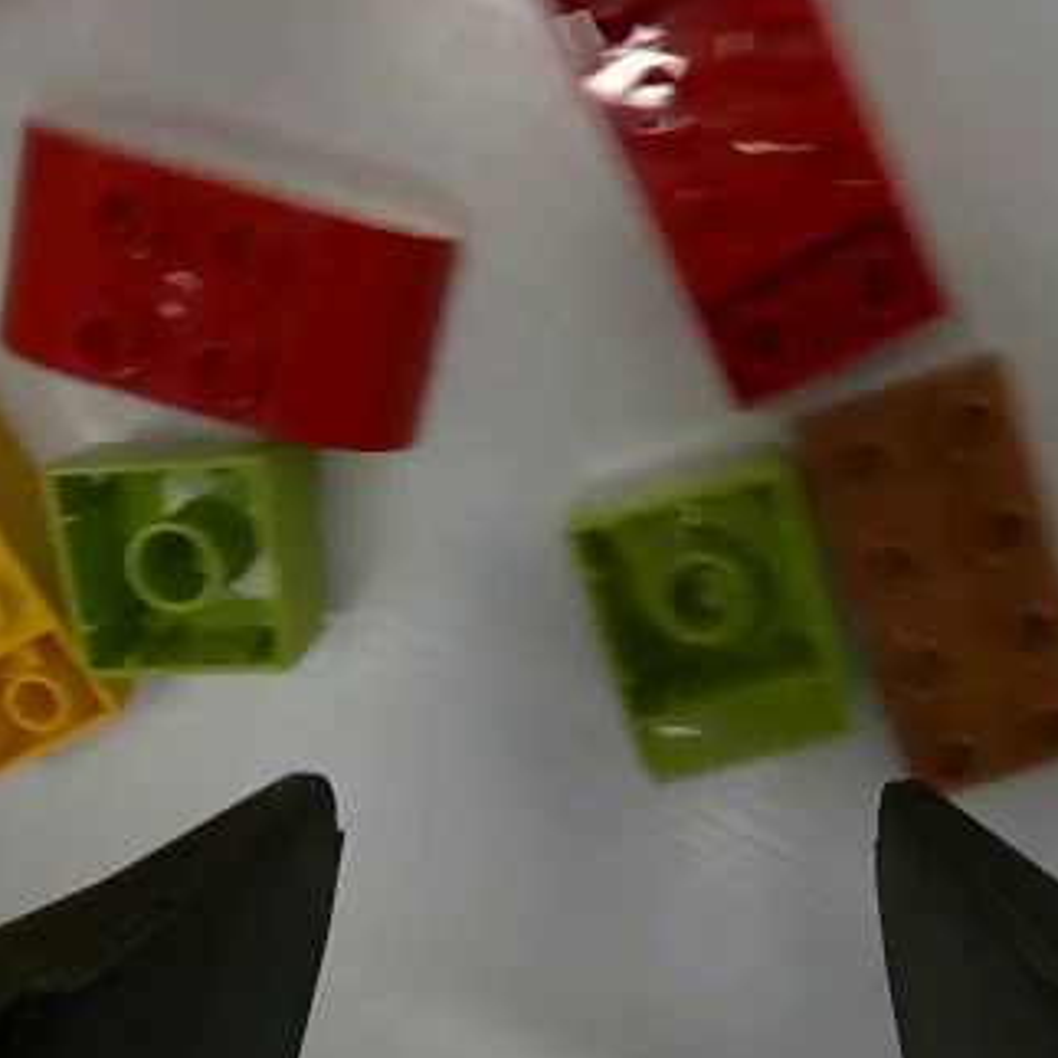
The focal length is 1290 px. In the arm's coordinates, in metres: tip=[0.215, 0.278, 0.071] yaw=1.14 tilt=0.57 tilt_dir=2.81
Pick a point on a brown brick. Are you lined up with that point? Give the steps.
Brown brick: at (925, 479)
Where the gripper would land: (629, 699)
Error right in the picture: about 0.042 m
Error up in the picture: about 0.031 m
Picture right, in the arm's axes = (cos(yaw), sin(yaw)) = (cos(1.14), sin(1.14)) = (0.418, 0.909)
Picture up, in the arm's axes = (-sin(yaw), cos(yaw)) = (-0.909, 0.418)
Move = error right * picture right + error up * picture up = 0.042 * (0.418, 0.909) + 0.031 * (-0.909, 0.418) = (-0.011, 0.051) m
Goal = tip + move = (0.215, 0.278) + (-0.011, 0.051) = (0.204, 0.329) m
Length of the move = sqrt((-0.011)^2 + 0.051^2) = 0.052 m
Lined up (within 0.02 m)? 0.052 >= 0.02, so no
